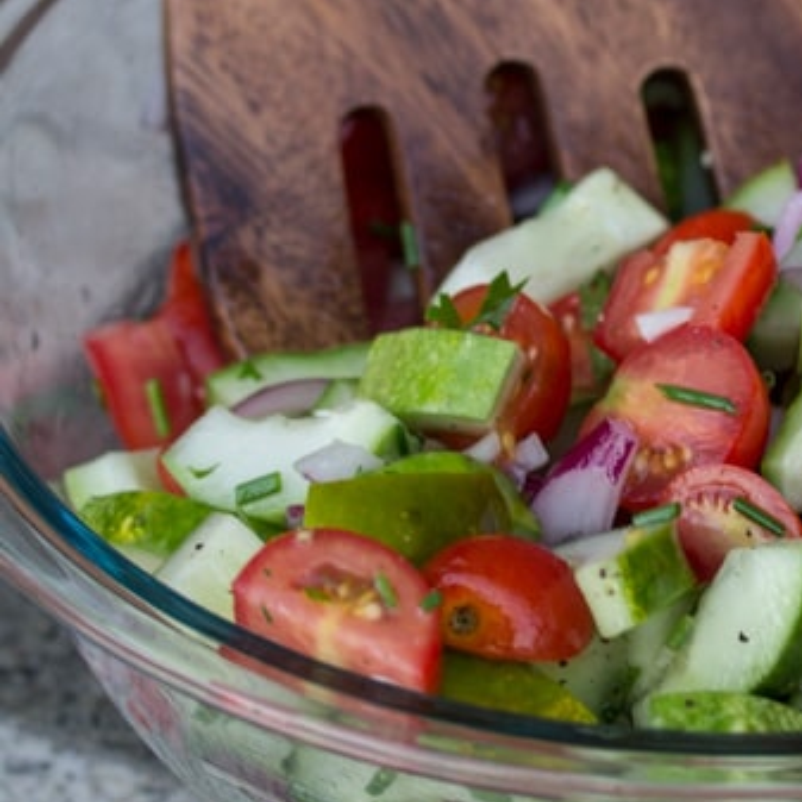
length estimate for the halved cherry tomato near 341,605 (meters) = 0.026
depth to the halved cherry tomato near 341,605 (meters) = 0.553
